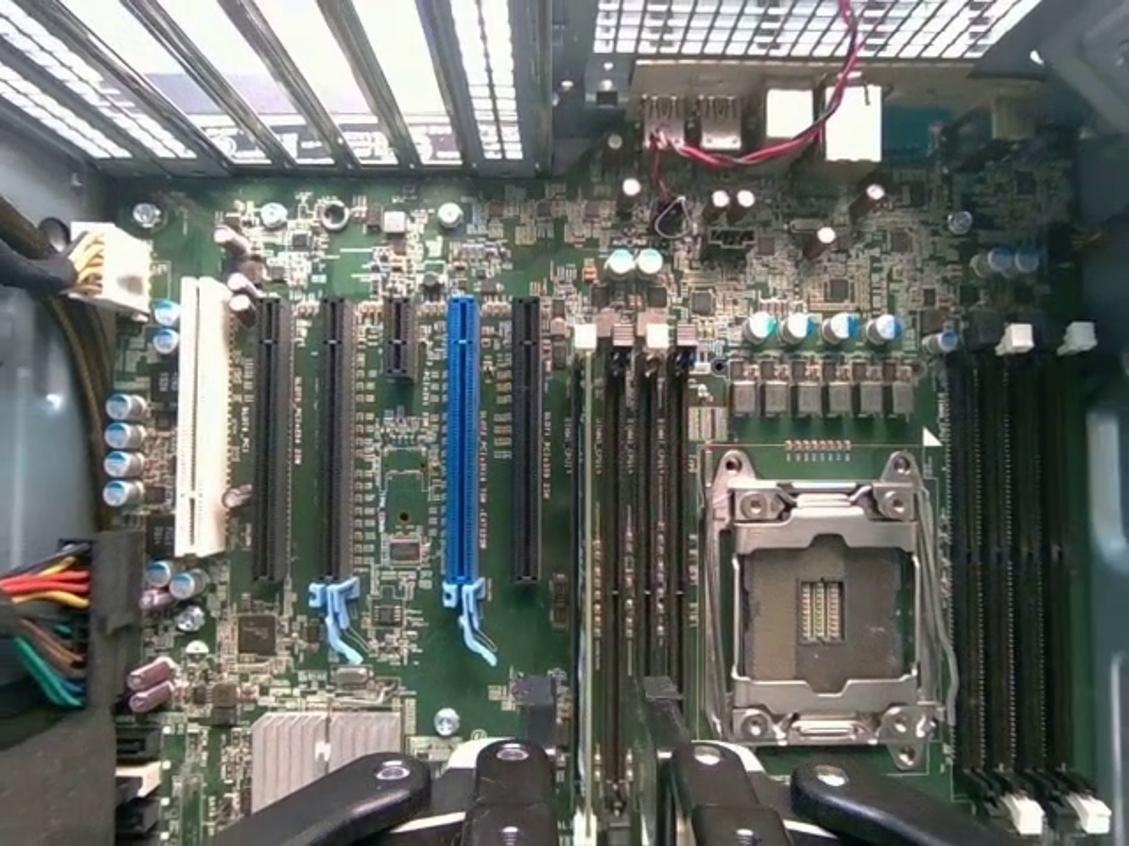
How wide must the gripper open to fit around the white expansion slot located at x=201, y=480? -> ~0.6 inches
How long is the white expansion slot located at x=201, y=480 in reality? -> ~3.4 inches
